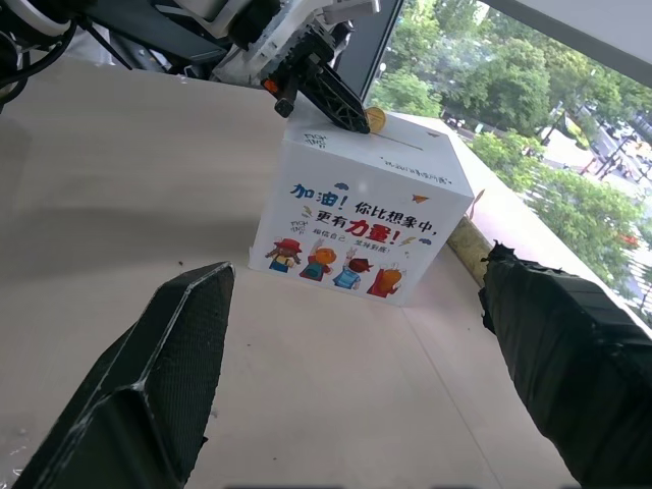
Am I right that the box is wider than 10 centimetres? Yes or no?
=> Yes.
